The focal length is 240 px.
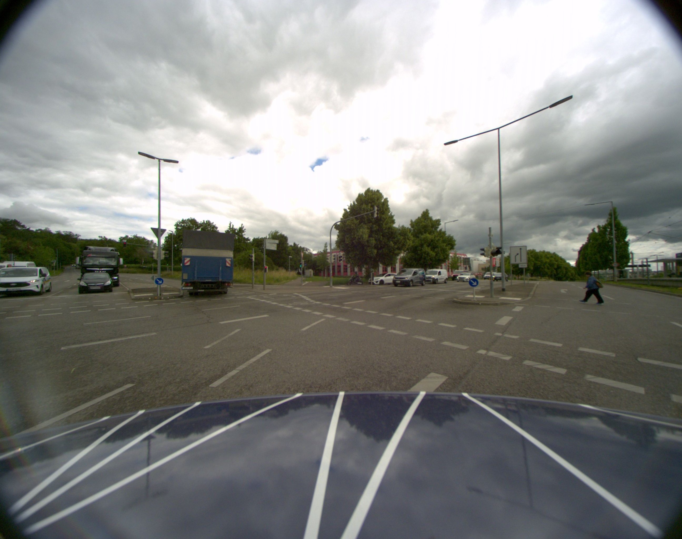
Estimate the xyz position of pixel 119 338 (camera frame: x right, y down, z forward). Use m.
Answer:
(-5.67, 1.69, 6.10)

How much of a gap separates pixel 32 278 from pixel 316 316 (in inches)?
811

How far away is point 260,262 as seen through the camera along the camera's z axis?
36.5 m

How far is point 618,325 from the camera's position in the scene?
719cm

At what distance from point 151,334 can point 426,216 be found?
141 ft

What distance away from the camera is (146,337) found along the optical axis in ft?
20.0

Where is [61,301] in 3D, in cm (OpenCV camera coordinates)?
(-1576, 165, 1343)

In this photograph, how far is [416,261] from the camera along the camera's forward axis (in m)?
41.1

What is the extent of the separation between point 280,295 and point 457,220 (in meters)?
41.1

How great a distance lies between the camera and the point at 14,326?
7395mm

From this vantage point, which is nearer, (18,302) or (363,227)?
(18,302)

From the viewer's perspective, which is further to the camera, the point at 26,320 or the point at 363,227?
the point at 363,227

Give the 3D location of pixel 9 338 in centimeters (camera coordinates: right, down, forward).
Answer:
(-849, 170, 612)

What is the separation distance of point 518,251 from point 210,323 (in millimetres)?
24886

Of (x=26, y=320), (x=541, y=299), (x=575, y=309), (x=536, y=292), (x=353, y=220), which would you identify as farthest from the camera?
(x=353, y=220)

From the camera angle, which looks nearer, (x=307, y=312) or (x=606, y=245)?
(x=307, y=312)

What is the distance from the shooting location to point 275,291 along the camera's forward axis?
712 inches

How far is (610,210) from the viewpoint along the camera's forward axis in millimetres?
34608

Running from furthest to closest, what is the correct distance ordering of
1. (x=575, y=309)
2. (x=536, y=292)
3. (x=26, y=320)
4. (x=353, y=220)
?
(x=353, y=220) → (x=536, y=292) → (x=575, y=309) → (x=26, y=320)

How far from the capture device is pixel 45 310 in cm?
1053

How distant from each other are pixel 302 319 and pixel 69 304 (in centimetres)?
1324

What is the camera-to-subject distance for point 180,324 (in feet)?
24.7

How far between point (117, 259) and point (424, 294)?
28576 mm
